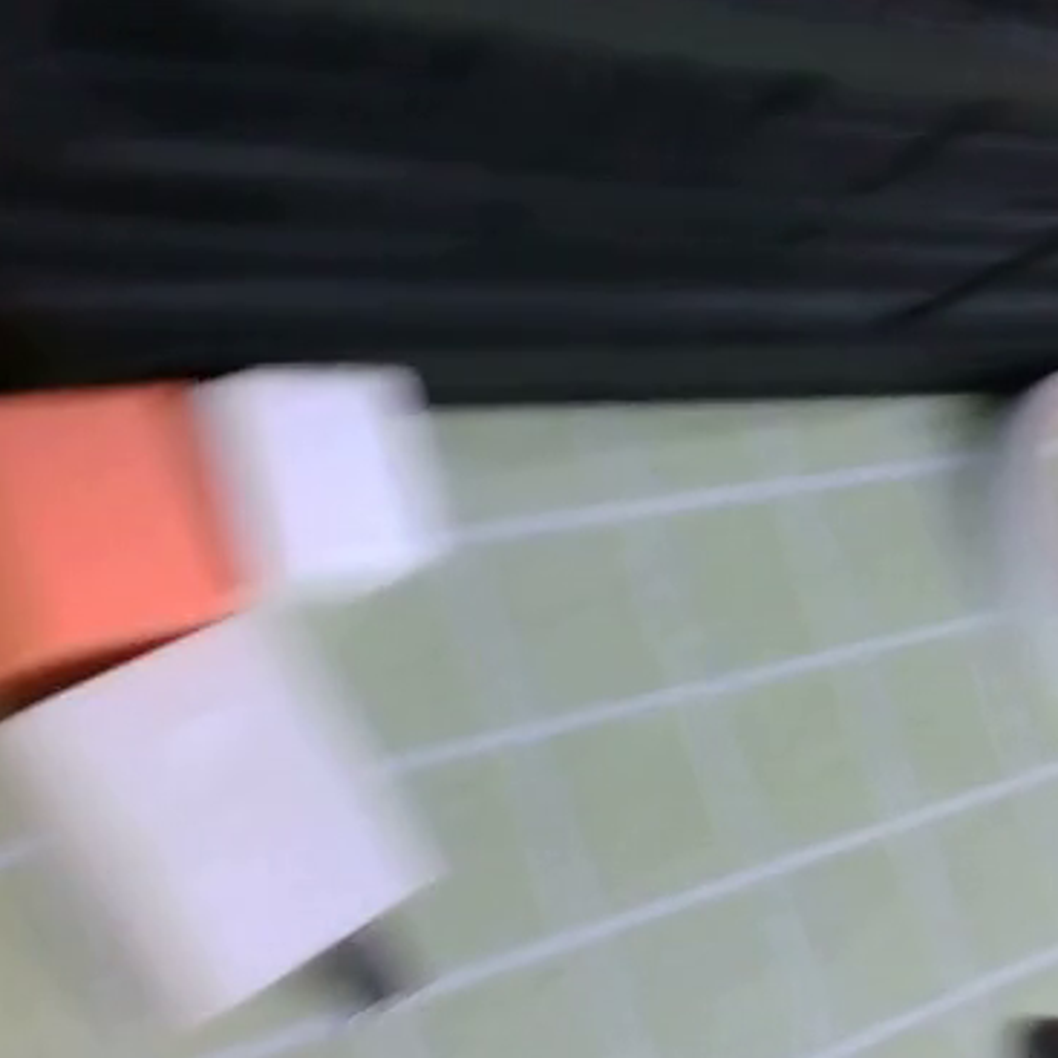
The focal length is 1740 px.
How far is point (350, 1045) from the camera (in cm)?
28.8
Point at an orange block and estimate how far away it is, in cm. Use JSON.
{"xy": [47, 523], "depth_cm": 24.3}
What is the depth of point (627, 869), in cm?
33.3
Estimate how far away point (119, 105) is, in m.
0.282
